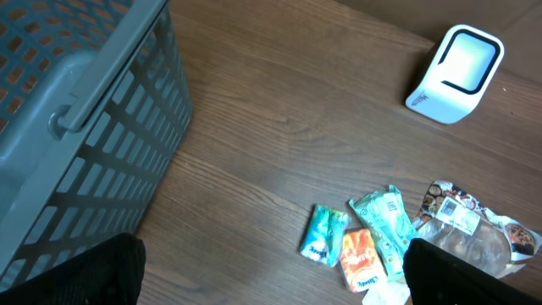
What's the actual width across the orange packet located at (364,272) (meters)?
~0.053 meters
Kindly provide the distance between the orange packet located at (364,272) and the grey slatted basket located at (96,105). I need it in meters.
~0.366 meters
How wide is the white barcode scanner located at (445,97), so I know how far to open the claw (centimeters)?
~8.8 centimeters
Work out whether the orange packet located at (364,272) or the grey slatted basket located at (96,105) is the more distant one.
the orange packet
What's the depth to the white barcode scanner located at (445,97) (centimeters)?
~41.1 centimeters
